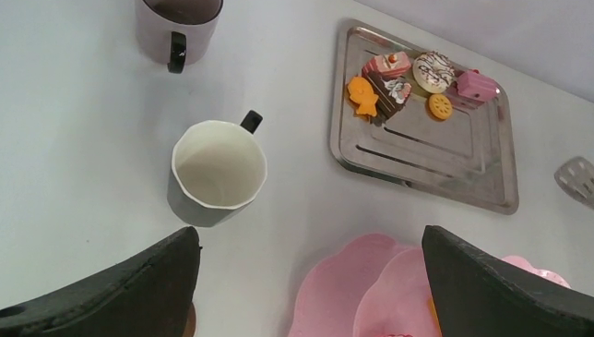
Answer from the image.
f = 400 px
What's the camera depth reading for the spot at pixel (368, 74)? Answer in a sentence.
It's roughly 59 cm from the lens.

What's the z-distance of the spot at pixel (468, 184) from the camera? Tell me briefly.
62 cm from the camera.

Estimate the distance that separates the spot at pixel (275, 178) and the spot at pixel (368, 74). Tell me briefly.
Somewhere around 22 cm.

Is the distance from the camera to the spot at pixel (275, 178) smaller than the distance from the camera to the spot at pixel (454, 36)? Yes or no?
yes

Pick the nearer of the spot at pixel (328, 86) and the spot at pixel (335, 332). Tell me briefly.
The spot at pixel (335, 332), it seems.

